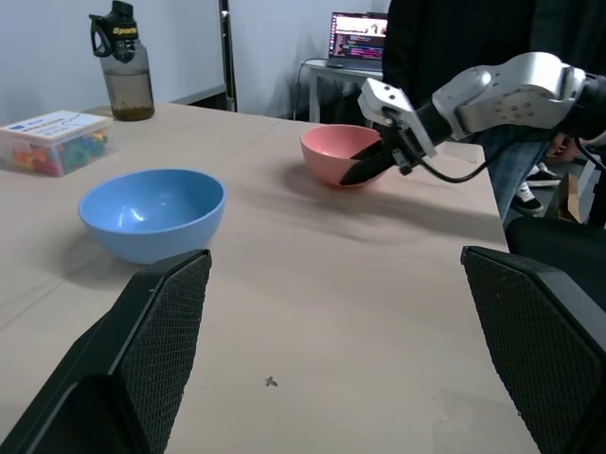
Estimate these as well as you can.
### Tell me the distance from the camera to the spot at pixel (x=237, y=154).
About 62.6 cm.

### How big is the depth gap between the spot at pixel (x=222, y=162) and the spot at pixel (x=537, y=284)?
About 52.3 cm.

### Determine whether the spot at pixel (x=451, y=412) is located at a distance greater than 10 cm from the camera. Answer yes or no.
Yes.

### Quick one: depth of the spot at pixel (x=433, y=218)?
About 46.3 cm.

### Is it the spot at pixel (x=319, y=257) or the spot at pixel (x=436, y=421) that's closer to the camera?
The spot at pixel (x=436, y=421).

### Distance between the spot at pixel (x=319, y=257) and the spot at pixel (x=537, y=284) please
About 31.8 cm.

